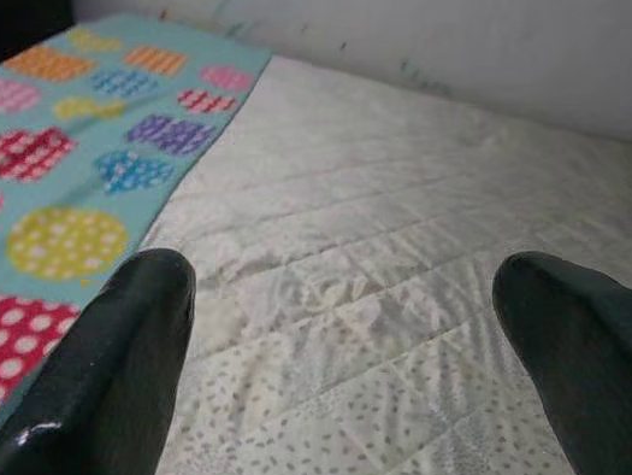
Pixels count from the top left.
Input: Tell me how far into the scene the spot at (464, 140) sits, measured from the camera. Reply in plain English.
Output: Its depth is about 115.5 centimetres.
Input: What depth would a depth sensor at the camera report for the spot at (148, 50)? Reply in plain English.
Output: Somewhere near 115.7 centimetres.
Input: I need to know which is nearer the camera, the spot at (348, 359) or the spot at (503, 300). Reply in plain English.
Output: It looks like the spot at (503, 300) is nearer.
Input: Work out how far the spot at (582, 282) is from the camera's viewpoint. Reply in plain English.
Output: Somewhere near 8.0 centimetres.
